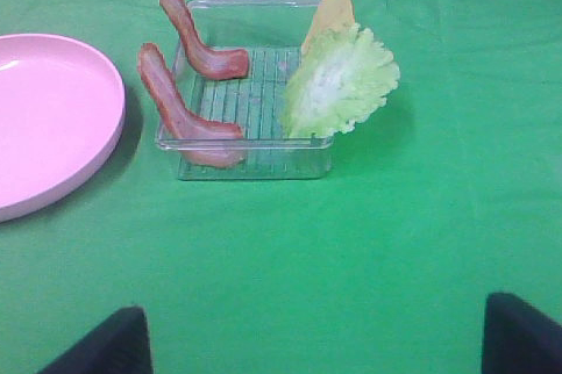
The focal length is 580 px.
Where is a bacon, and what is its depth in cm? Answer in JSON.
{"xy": [227, 64], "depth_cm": 53.6}
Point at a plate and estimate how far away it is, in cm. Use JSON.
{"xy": [30, 105], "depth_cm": 50.8}
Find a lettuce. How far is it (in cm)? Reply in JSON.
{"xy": [346, 76], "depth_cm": 45.2}
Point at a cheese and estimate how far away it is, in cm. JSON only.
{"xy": [335, 13], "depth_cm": 49.1}
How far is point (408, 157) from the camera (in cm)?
47.3
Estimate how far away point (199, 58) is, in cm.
52.6
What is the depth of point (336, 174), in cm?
46.1
